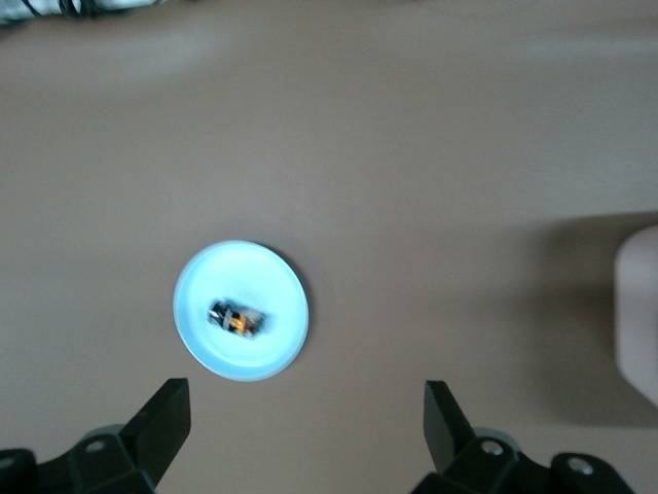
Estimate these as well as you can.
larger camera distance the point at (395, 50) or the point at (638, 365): The point at (395, 50).
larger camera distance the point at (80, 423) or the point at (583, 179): The point at (80, 423).
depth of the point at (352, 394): 527 mm.
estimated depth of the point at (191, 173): 538 mm.
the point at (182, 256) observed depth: 550 mm.
